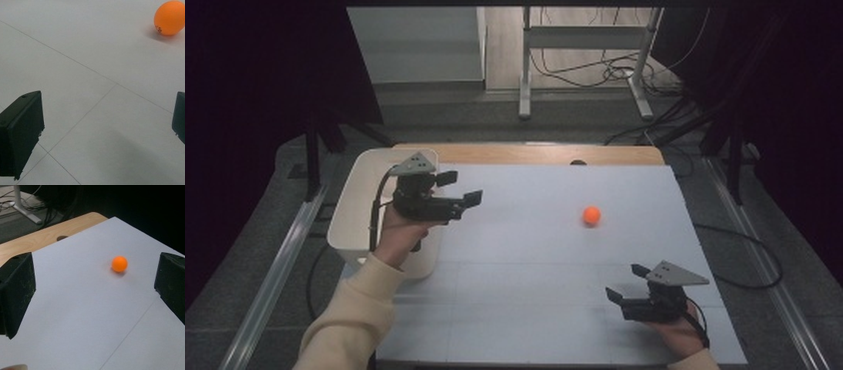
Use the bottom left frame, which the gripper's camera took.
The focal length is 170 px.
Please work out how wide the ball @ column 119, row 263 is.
40 mm
